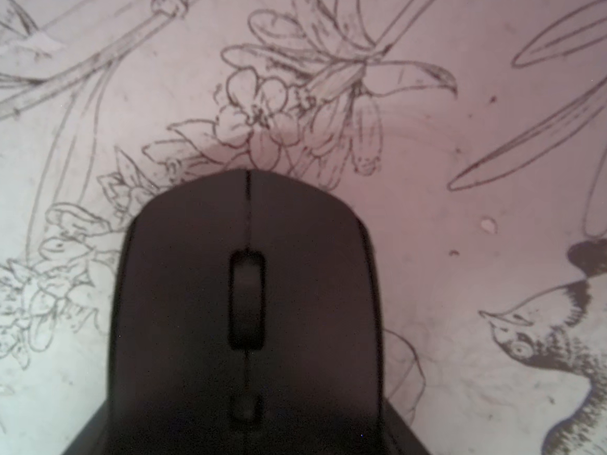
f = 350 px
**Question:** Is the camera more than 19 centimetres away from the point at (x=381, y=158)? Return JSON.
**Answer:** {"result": false}

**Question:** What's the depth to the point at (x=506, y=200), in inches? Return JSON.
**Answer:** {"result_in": 3.8}

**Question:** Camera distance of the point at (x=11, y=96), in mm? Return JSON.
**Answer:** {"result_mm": 71}

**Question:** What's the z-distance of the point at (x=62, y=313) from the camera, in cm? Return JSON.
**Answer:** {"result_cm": 8.5}

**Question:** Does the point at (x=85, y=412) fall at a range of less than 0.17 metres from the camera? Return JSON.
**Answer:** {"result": true}

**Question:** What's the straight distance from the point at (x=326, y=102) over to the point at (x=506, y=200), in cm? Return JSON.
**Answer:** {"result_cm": 5.0}

